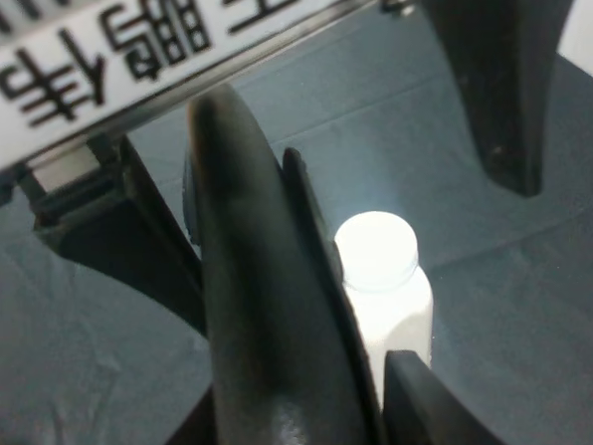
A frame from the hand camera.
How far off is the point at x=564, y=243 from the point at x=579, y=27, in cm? 30.0
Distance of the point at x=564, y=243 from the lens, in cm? 47.2
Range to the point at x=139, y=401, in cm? 41.0
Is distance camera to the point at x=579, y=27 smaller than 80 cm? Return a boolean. True
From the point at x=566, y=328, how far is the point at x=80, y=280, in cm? 36.6
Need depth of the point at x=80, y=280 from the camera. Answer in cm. 48.6
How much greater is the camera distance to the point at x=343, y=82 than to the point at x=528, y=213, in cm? 14.4
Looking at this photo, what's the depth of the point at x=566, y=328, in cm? 42.2
